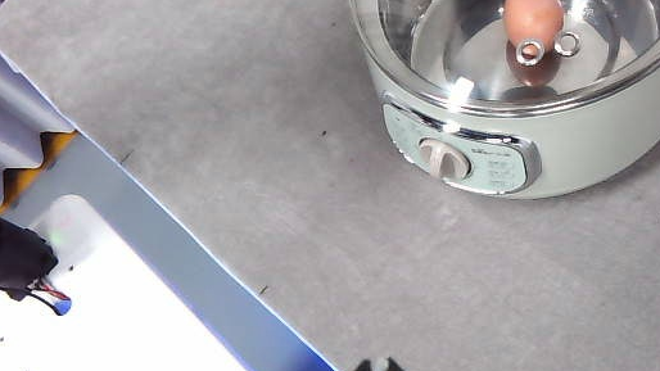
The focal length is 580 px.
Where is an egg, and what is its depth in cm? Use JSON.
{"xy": [532, 8], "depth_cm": 41.8}
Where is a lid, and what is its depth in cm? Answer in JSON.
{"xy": [426, 10], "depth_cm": 48.7}
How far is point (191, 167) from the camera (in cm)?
56.6
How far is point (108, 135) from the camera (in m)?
0.606
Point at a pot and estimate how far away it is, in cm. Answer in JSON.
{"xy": [495, 126], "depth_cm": 36.0}
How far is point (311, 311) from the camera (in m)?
0.485
